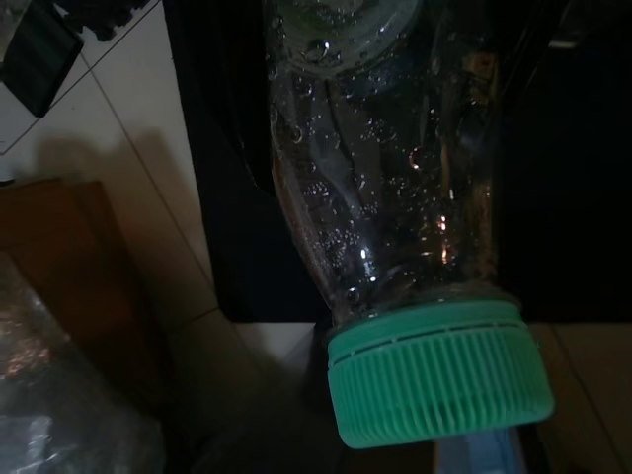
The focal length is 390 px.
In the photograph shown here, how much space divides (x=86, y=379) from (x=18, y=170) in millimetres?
660

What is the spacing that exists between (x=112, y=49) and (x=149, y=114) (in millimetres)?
158

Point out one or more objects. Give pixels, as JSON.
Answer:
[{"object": "green cap", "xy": [434, 376]}, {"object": "clear bottle", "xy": [384, 197]}]

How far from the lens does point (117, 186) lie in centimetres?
90.2

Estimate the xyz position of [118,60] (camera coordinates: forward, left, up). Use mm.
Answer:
(836, 428, 393)

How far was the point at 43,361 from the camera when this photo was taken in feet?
1.90

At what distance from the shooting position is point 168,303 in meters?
0.92

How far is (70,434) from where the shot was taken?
56.7 centimetres

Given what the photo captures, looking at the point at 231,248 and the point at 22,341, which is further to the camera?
the point at 231,248

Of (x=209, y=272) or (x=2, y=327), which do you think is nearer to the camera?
(x=2, y=327)

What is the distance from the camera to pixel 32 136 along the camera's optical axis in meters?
0.94

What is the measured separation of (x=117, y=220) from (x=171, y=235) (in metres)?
0.15

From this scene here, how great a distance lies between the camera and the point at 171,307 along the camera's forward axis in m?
0.92

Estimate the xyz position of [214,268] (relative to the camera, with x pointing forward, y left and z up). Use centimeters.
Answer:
(86.6, 22.7, -5.6)

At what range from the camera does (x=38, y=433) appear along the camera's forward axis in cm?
54.8

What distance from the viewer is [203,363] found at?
3.042 ft

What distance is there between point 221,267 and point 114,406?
1.099 feet
